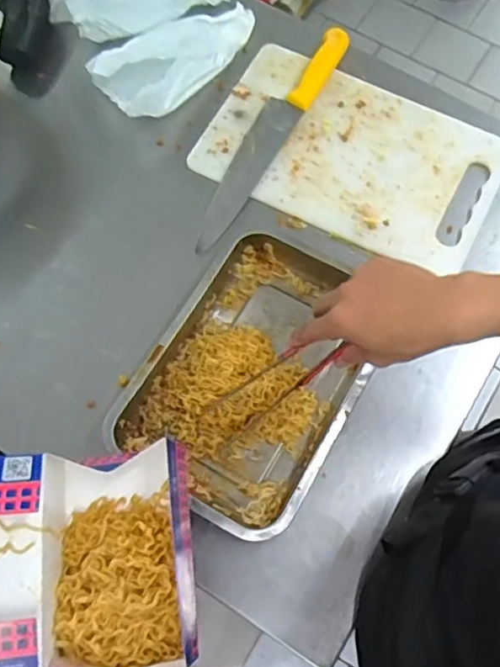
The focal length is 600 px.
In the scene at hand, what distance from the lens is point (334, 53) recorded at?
838 mm

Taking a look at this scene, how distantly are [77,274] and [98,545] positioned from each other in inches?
13.89

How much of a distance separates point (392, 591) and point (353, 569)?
127 millimetres

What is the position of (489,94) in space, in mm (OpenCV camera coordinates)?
(796, -793, 2015)

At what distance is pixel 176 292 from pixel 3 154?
0.32 meters

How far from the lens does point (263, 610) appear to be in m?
0.59

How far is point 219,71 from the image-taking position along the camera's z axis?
2.814 ft

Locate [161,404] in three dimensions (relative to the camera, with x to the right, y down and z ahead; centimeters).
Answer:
(-9.7, 7.8, 66.3)

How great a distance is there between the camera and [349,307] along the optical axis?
0.49 metres

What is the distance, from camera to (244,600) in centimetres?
59.0

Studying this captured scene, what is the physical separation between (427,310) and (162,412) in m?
0.32

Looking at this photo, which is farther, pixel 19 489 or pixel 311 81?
pixel 311 81

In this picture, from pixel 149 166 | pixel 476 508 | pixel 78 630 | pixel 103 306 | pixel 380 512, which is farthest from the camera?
pixel 149 166

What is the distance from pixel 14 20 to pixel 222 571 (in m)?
0.77

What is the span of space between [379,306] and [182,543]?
25.8 cm

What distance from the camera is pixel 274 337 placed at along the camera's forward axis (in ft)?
2.29

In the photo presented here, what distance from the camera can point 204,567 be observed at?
60.0 centimetres

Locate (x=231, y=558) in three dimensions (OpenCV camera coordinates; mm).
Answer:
(-19, 229, 606)

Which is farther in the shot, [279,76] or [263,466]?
[279,76]

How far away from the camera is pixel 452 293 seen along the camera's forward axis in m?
0.47

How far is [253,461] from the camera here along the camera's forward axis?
2.108 feet

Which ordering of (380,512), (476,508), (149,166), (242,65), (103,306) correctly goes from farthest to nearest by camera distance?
(242,65), (149,166), (103,306), (380,512), (476,508)
